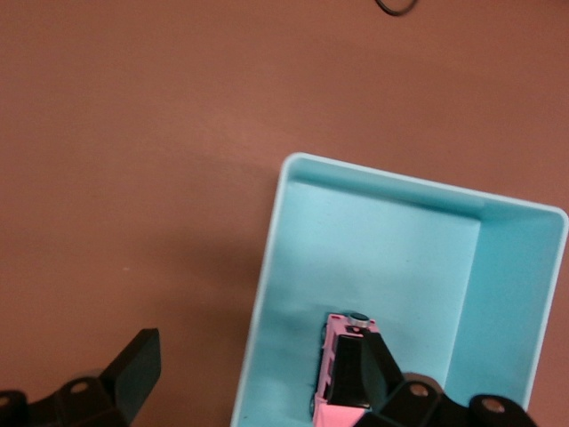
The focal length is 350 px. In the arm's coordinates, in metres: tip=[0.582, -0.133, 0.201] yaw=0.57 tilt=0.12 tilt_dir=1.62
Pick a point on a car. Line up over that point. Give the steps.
Car: pixel (342, 374)
Where the gripper would land: (263, 290)
Gap right in the image ≈ 0.071 m
Gap up in the image ≈ -0.089 m
Image right, in the arm's axes = (cos(yaw), sin(yaw)) = (cos(0.57), sin(0.57)) = (0.842, 0.540)
Image up, in the arm's axes = (-sin(yaw), cos(yaw)) = (-0.540, 0.842)
Move = gap right × image right + gap up × image up = 0.071 × (0.842, 0.540) + (-0.089) × (-0.540, 0.842) = (0.108, -0.037) m
New position = tip + move = (0.582, -0.133) + (0.108, -0.037) = (0.690, -0.170) m
Length of the move = √(0.108² + (-0.037)²) = 0.114 m
Lined up already (within 0.02 m)? 0.114 ≥ 0.02, so no
